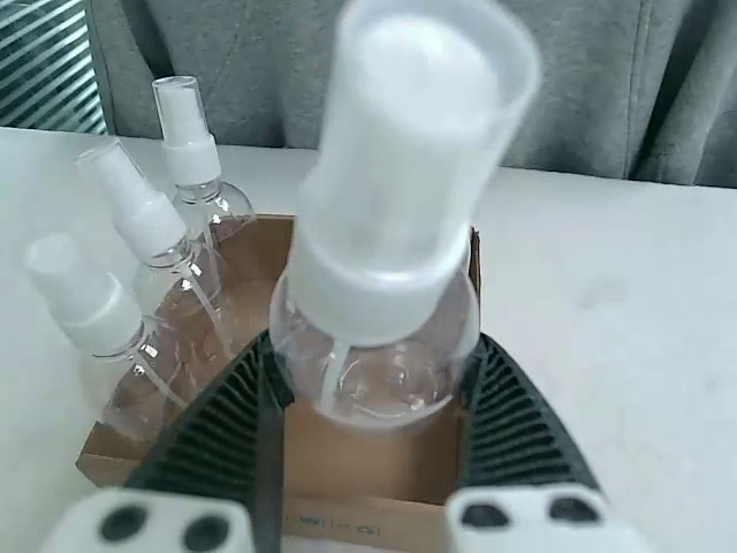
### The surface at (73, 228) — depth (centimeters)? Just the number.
38.5

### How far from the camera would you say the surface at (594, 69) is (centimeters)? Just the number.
35.0

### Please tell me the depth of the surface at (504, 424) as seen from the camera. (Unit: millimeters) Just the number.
97

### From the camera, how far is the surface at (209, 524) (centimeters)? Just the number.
7.1

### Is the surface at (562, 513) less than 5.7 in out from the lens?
yes

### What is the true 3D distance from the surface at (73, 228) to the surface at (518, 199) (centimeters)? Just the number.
33.7

